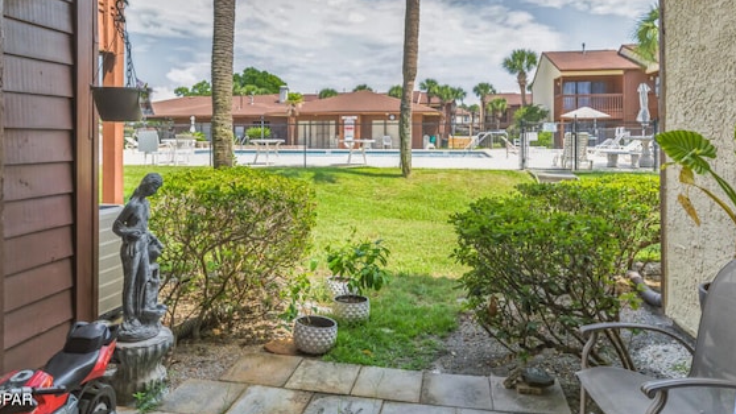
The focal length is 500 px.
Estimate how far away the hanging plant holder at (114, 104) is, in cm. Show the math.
Edges: (92, 93), (144, 93)
Actual size ≈ 29.0 cm
Size in pixels = 144 − 92 = 52 px
Depth = focal length × actual size / size in pixels = 500 × 29.0 / 52 = 278.8 cm
